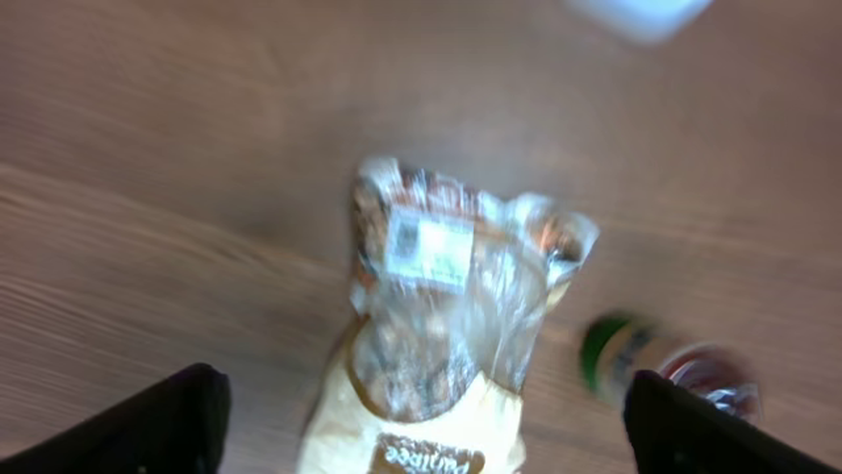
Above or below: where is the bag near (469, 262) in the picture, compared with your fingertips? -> above
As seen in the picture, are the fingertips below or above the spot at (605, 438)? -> above
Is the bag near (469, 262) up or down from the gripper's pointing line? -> down
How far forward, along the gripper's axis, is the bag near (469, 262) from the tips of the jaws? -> ~5.9 in
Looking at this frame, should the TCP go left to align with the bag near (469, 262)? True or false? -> false
